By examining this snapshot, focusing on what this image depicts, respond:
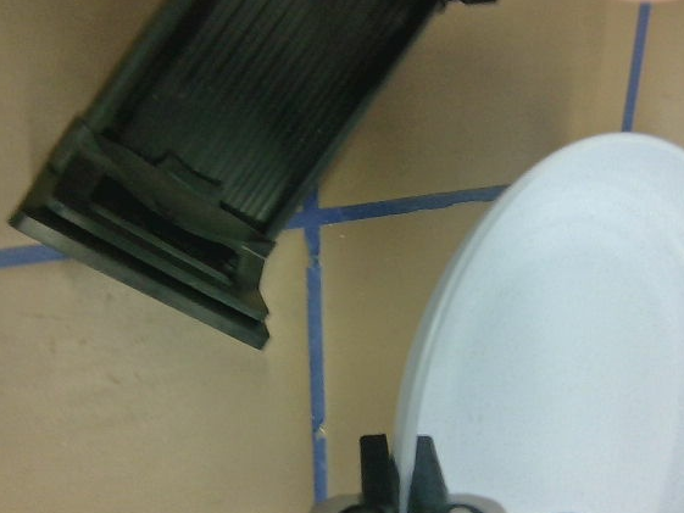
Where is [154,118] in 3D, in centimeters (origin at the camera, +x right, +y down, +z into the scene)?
(-8.9, -6.5, 27.1)

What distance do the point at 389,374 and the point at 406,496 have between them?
26.1 cm

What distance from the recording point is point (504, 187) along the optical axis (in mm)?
378

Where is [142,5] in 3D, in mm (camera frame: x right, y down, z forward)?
(-92, -116, 266)

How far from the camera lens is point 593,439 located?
21.0cm

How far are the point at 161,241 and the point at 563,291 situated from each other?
6.74 inches

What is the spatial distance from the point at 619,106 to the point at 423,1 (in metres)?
0.180

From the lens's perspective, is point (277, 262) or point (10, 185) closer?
point (10, 185)

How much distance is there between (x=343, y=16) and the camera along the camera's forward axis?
0.944ft

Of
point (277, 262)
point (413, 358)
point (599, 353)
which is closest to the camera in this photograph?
point (413, 358)

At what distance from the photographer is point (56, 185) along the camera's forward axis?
23.1 centimetres

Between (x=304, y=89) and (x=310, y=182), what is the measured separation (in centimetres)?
5.0

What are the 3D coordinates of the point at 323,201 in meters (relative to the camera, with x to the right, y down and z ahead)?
(-0.011, -0.032, 0.333)

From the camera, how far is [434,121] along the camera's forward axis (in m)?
0.344

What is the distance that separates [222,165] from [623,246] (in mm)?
189

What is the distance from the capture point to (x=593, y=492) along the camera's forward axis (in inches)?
8.30

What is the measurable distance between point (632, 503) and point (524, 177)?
5.48 inches

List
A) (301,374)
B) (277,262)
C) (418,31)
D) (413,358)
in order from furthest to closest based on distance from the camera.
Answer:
1. (301,374)
2. (277,262)
3. (418,31)
4. (413,358)

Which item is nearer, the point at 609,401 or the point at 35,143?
the point at 609,401

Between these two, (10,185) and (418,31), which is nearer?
(10,185)

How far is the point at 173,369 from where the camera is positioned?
33.0 cm

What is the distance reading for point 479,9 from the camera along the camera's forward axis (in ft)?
1.090

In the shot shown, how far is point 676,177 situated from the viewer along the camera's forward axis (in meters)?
0.197
